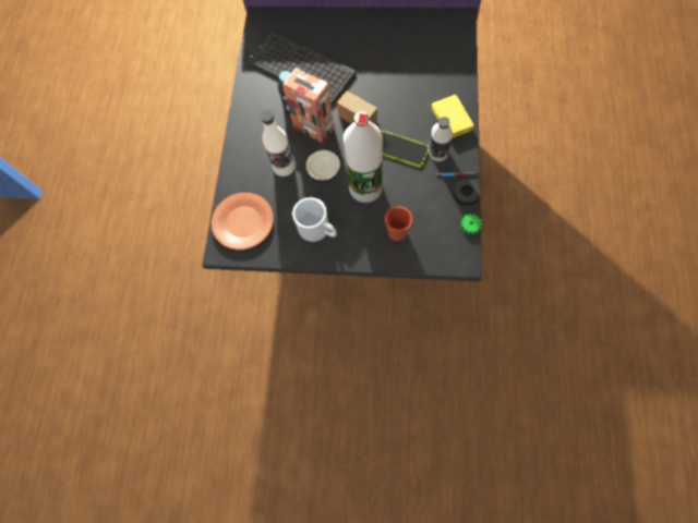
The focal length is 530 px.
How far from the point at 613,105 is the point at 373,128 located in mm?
1500

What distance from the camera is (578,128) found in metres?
2.162

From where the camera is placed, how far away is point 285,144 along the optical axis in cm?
133.2

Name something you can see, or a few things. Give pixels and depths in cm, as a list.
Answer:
- phone (404,149): 144.5 cm
- bottle (276,145): 131.4 cm
- sponge (455,113): 145.1 cm
- keyboard (303,58): 156.5 cm

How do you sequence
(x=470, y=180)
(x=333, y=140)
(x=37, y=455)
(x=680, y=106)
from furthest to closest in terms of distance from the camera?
(x=680, y=106)
(x=37, y=455)
(x=333, y=140)
(x=470, y=180)

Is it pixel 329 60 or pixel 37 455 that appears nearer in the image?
pixel 329 60

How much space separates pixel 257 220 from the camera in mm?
1401

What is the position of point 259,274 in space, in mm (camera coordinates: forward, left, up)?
(2021, 343, -48)

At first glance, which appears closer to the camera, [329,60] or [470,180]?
[470,180]

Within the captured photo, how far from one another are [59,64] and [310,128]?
5.498ft

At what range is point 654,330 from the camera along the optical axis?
1.858 meters

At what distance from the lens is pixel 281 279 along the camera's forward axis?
2008 mm

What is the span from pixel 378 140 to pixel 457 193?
303 mm

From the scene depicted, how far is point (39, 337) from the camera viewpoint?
198.4cm

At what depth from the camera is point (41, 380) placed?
6.315ft

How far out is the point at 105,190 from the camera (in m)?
2.192

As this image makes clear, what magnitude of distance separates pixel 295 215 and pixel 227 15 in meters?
1.620

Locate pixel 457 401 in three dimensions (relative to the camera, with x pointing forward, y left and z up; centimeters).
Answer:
(181.3, -37.1, -48.0)
